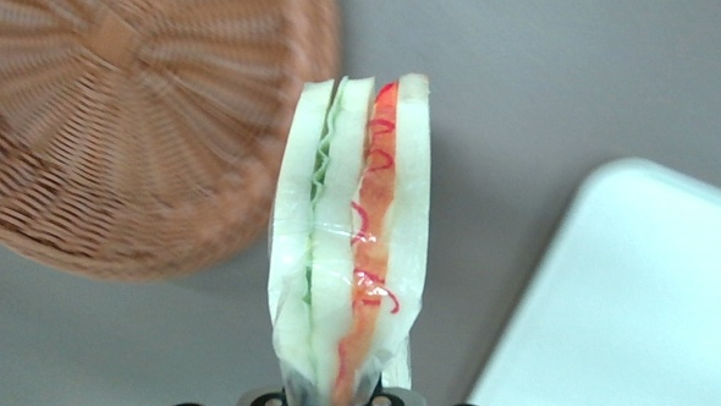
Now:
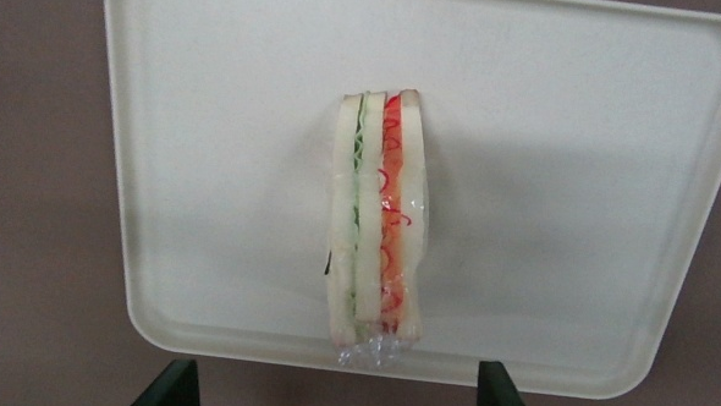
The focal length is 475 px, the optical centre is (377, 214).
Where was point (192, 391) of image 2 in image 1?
on the gripper
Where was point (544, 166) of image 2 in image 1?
out of view
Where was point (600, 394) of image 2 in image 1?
out of view
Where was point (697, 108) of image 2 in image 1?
out of view
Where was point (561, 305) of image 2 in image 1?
out of view
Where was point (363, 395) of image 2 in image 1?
out of view
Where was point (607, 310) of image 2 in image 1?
out of view
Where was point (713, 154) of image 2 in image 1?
out of view
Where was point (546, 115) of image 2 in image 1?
out of view
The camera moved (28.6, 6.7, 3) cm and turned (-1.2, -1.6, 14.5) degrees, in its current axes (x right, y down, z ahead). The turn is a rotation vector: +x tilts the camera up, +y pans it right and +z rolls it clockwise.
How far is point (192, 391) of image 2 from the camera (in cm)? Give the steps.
In image 1: it moves with the camera, so can't triangulate
Depth by eye: about 14.6 cm
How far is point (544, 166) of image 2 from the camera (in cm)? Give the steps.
In image 1: out of view, so can't triangulate
Depth by eye: about 30.1 cm
